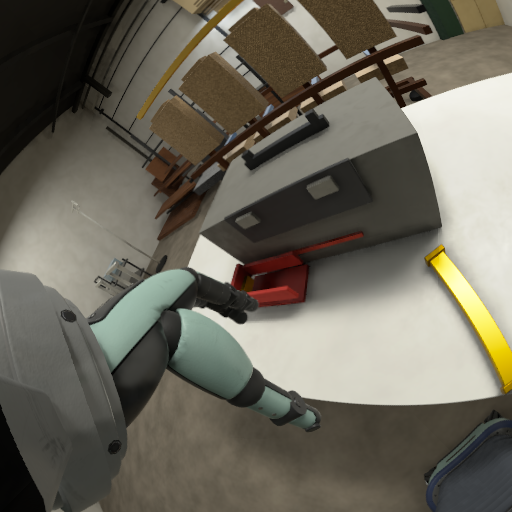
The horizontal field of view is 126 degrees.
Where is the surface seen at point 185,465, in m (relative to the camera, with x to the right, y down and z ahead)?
(-0.581, 1.727, 1.301)

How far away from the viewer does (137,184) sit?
5052 mm

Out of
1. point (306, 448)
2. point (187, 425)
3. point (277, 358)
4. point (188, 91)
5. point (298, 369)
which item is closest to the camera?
point (298, 369)

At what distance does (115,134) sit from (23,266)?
3716mm

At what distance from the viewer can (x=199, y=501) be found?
39.58 inches

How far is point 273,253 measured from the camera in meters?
0.565

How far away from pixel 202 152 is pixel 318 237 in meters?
1.663

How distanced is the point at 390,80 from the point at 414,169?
133.4 cm

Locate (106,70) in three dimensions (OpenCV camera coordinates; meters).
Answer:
(-3.344, -4.149, 3.240)

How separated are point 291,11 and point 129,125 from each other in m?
4.456

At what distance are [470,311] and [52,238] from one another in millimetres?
5410

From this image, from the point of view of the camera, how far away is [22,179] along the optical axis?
2.904 metres

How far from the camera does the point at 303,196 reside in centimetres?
37.5

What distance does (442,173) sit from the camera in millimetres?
388

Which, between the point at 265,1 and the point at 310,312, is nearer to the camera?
the point at 310,312

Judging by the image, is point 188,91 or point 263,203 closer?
point 263,203

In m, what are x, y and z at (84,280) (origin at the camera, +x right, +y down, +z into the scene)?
(-3.440, 0.491, 3.768)

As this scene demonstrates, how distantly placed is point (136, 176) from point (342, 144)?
5.952m

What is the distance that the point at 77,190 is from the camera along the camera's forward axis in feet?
12.791

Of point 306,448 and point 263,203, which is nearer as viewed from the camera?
point 263,203

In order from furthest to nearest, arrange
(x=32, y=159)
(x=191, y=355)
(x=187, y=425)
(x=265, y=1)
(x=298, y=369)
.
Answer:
(x=32, y=159)
(x=265, y=1)
(x=187, y=425)
(x=298, y=369)
(x=191, y=355)

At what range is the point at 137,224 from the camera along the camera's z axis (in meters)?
4.899

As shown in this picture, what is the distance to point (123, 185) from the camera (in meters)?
4.768
